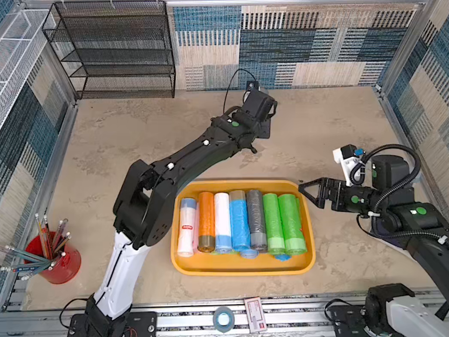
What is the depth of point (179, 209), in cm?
89.6
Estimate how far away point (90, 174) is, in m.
1.015
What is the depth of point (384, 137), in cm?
109.8
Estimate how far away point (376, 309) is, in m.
0.670
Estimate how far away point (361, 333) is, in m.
0.737
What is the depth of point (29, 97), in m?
0.996
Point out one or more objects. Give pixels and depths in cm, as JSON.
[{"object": "white blue-end trash bag roll", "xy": [222, 206], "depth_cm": 86.1}, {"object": "green roll beside white", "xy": [275, 236], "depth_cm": 81.1}, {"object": "red pen cup", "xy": [48, 253], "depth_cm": 79.0}, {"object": "tape roll on rail", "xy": [223, 328], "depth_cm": 74.5}]
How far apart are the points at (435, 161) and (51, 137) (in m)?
1.250
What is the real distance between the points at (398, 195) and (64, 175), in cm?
92.4
